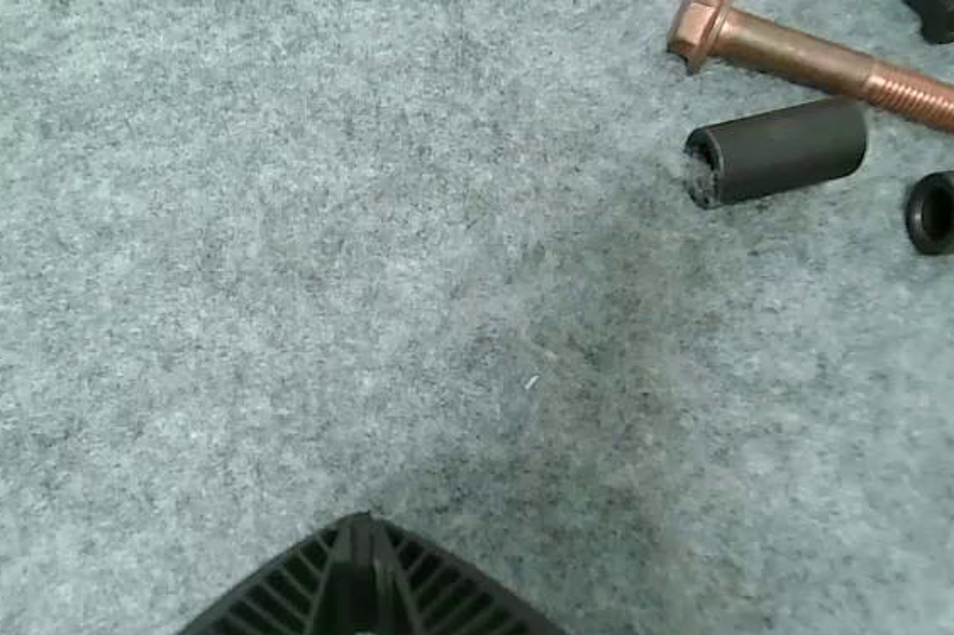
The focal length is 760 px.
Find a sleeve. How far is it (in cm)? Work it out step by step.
Location: (778, 149)
Endpoints: (707, 168), (867, 131)
Span in pixels = sqrt((867 - 707)^2 + (168 - 131)^2) = 164 px
True span ≈ 3.4 cm
Distance = focal length * true span / span in pixels = 760 * 3.4 / 164 = 15.8 cm
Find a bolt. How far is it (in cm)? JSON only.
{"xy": [831, 66], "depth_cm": 17.8}
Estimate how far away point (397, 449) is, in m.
0.164
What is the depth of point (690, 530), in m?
0.158
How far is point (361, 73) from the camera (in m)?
0.191
